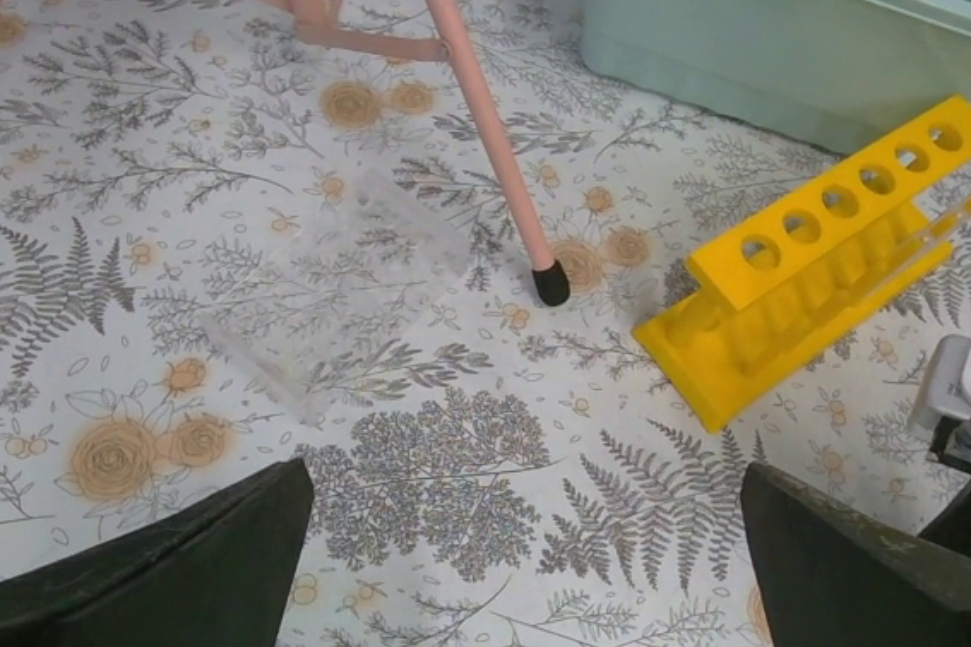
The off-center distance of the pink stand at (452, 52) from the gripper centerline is 4 centimeters left.
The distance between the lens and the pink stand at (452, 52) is 35 centimeters.
